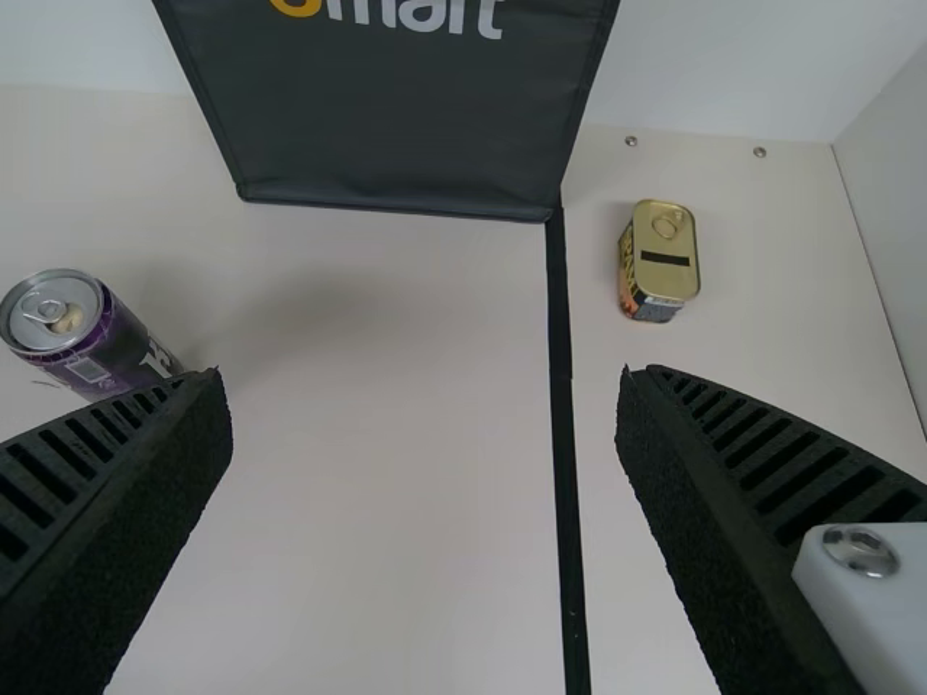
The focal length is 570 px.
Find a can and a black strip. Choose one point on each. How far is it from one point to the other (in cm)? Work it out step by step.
Can: pixel (65, 325), depth ≈ 30.5 cm
Black strip: pixel (558, 296), depth ≈ 50.9 cm
Gap in the image plane ≈ 30.2 cm
Depth gap = 50.9 − 30.5 = 20.4 cm
Total distance = √(gap in the image plane² + depth gap²) = √(30.2² + 20.4²) = 36.4 cm
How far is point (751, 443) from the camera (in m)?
0.086
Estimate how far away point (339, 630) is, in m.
0.382
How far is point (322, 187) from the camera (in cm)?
52.0
